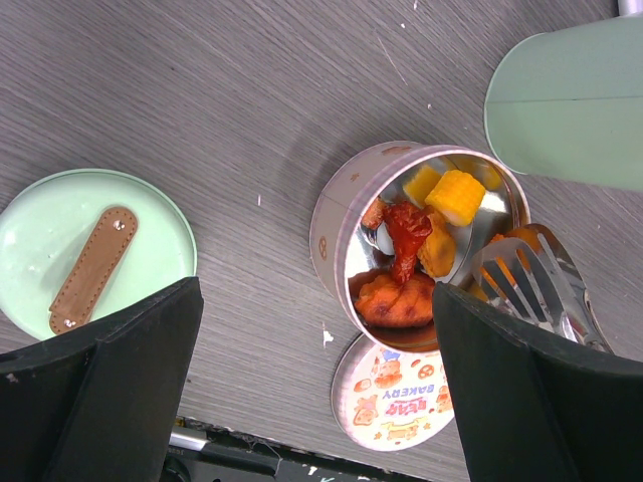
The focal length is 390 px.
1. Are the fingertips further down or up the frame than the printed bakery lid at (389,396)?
up
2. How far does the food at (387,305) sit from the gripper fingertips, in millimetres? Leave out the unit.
137
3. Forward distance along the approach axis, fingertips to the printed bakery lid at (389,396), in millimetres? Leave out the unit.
27
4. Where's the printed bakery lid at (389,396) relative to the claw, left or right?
right
